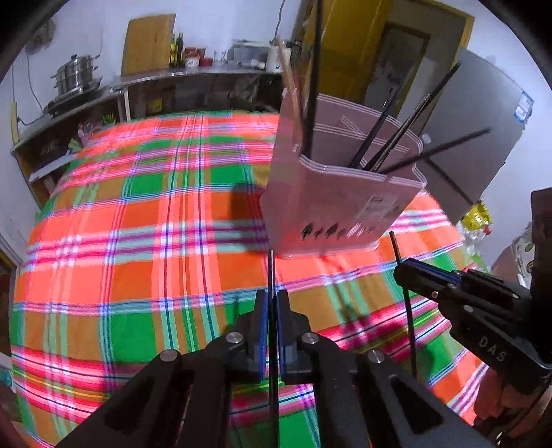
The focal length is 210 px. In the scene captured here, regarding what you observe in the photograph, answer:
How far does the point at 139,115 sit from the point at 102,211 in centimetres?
131.2

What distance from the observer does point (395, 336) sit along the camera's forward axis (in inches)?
7.21

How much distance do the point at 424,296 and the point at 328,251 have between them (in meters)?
0.13

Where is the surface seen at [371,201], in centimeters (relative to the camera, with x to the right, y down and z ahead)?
(9.0, -3.6, 17.7)

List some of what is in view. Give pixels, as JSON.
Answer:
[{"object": "black chopstick", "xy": [271, 272]}]

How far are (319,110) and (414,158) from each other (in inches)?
4.23

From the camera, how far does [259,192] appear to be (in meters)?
0.27

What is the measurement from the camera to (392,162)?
0.20 metres

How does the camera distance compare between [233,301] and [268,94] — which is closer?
[233,301]

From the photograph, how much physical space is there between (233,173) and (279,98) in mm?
1400

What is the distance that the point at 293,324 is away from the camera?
0.293 ft

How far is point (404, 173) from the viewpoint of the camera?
0.649ft

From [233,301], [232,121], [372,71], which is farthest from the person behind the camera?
[372,71]

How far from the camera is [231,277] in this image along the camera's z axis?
191 millimetres

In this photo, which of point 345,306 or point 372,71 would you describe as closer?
point 345,306

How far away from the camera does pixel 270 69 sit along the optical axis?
998 millimetres

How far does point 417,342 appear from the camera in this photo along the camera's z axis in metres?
0.18

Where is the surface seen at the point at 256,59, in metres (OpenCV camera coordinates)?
(-0.119, -1.240, 1.043)
